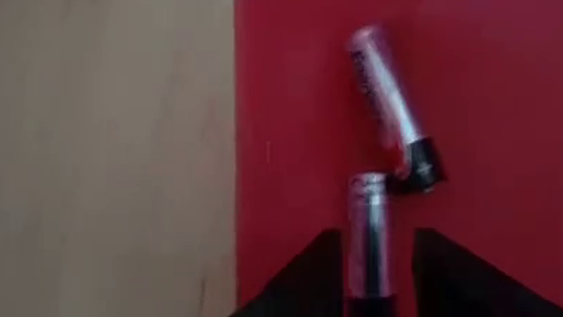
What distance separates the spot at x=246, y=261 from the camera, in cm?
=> Around 13.4 cm.
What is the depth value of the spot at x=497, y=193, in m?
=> 0.113 m.
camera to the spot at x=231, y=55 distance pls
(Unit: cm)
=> The camera is 14.3 cm from the spot at x=231, y=55.
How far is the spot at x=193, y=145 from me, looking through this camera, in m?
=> The spot at x=193, y=145 sits about 0.140 m away.
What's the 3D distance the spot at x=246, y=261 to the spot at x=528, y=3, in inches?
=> Around 4.1 in.
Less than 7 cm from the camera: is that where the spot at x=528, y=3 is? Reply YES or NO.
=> NO
